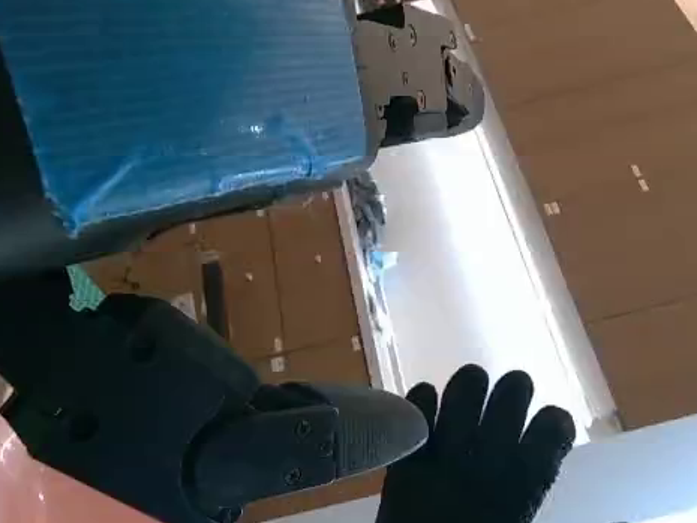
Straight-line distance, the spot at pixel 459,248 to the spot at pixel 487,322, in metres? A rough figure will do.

I get 0.34 m.

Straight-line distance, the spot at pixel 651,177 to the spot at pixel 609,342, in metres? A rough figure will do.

I get 0.62 m.

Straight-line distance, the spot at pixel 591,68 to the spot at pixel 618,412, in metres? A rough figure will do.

I get 1.36 m.

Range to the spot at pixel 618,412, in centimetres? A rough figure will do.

The camera is 153 cm from the spot at pixel 618,412.

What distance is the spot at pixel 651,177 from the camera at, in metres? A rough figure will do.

Estimated at 1.90 m.

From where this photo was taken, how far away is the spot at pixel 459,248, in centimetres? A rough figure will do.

Maybe 221 cm.

